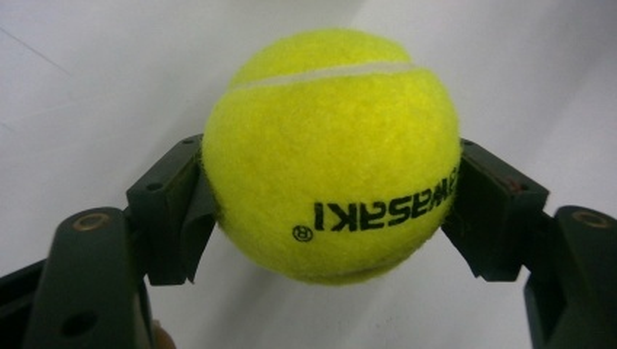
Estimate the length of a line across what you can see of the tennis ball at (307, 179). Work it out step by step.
Real size: about 5.5 cm
Edges: (239, 248), (420, 67)
Size in pixels = sqrt((420 - 239)^2 + (248 - 67)^2) = 256 px
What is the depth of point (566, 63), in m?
0.167
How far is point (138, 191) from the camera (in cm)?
6.7
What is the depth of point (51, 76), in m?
0.127
